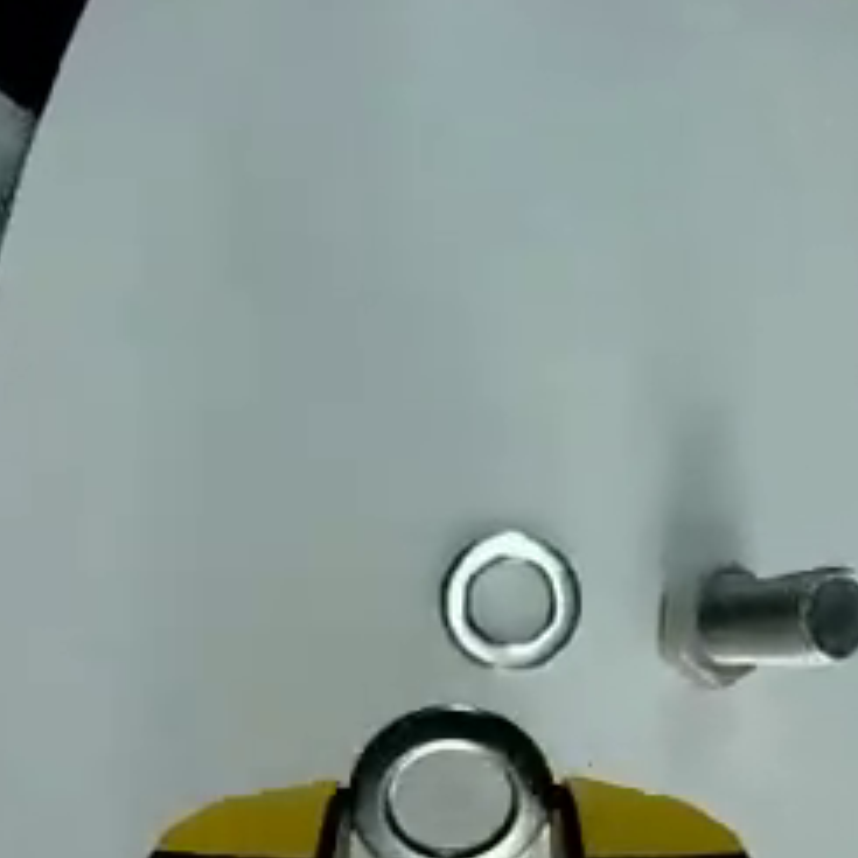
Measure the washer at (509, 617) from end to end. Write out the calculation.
True span ≈ 3.6 cm
Edge pixels: (509, 530), (509, 667)
Span in pixels = 667 - 530 = 137 px
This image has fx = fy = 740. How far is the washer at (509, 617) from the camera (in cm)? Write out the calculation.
Distance from the camera = focal length × true span / span in pixels = 740 × 3.6 / 137 = 19.4 cm
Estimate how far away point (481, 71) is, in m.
0.232
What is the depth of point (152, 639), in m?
0.190
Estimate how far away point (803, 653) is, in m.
0.129
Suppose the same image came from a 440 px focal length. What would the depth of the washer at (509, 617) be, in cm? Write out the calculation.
Distance from the camera = focal length × true span / span in pixels = 440 × 3.6 / 137 = 11.6 cm
